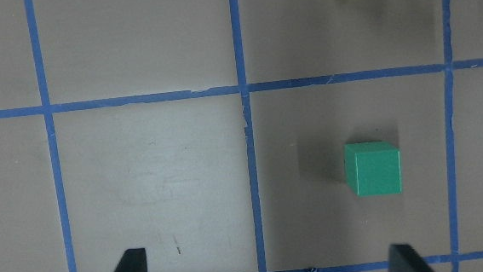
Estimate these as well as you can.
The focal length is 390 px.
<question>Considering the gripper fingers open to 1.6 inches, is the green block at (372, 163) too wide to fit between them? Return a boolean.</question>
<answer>true</answer>
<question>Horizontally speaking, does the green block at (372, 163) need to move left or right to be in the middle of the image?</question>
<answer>left</answer>
